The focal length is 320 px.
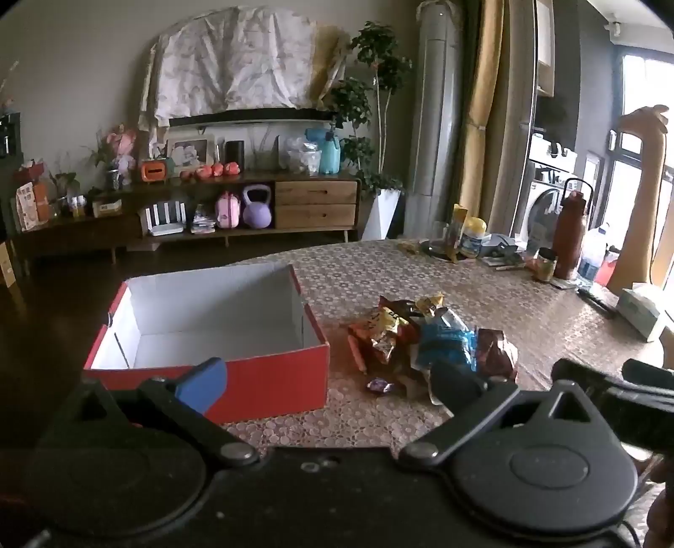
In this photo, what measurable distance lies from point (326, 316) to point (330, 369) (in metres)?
0.133

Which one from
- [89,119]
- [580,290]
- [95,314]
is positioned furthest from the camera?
[89,119]

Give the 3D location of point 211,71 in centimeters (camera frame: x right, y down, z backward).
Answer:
(-72.5, -131.7, -148.0)

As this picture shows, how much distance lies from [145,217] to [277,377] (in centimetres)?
180.8

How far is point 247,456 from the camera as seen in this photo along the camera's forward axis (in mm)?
59

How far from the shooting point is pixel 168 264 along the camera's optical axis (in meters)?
1.744

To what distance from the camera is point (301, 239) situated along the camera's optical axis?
210.3 centimetres

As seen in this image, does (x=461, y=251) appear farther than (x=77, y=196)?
No

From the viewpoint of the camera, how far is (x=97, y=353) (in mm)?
281

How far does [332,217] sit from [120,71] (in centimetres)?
180.4

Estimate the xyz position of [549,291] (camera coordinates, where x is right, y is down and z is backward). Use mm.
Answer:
(585, 11, -691)

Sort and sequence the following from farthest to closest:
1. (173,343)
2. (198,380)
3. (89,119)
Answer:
1. (89,119)
2. (173,343)
3. (198,380)

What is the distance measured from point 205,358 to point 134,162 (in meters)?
1.869

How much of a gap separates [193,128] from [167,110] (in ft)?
0.803

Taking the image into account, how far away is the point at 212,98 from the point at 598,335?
6.987ft

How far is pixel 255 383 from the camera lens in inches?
12.60

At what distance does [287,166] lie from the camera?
1889mm

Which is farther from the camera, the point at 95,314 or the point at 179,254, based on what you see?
the point at 179,254

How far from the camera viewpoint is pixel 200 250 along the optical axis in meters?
1.905

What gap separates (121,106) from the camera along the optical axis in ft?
4.816

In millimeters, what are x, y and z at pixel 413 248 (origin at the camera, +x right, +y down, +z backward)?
(230, -109, -855)

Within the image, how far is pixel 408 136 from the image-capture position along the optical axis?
75.95 inches

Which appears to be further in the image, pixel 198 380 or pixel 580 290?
pixel 580 290
